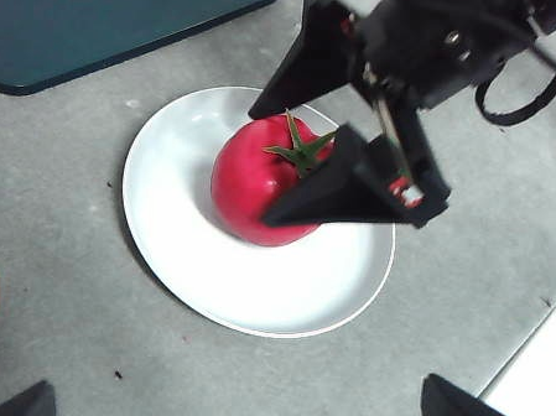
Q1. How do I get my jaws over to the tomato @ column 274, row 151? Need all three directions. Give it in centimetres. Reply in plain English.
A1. Looks like 1.8 centimeters to the right, 1.5 centimeters up and 21.9 centimeters forward.

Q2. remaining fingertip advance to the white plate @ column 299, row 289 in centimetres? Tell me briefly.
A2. About 22.9 centimeters.

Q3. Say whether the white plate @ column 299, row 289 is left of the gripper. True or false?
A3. false

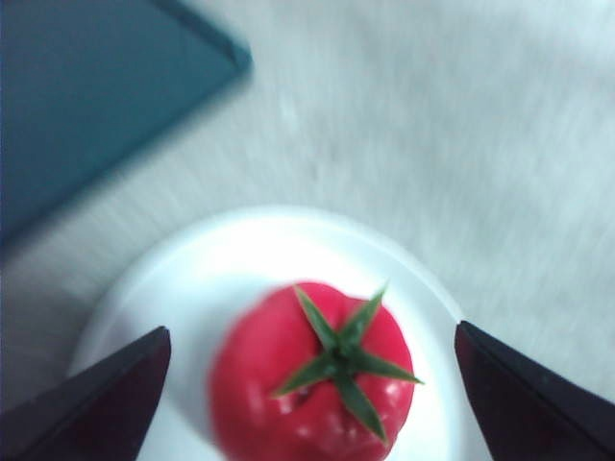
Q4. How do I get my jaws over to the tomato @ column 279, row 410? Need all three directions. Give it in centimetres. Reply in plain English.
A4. Looks like 1.3 centimeters to the left, 3.6 centimeters down and 1.0 centimeters forward.

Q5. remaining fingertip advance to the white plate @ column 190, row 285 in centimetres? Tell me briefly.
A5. About 8.7 centimeters.

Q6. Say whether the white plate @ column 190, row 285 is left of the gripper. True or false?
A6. true

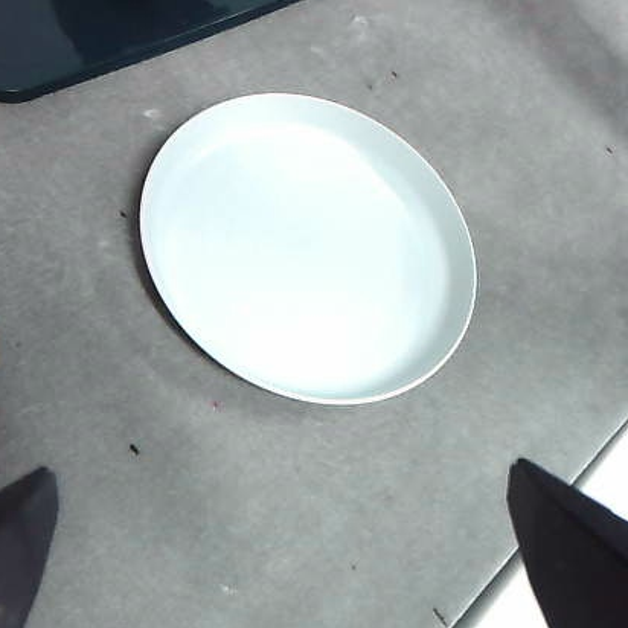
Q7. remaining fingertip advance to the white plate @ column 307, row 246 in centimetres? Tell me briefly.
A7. About 26.4 centimeters.

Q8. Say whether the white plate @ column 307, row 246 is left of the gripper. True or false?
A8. false

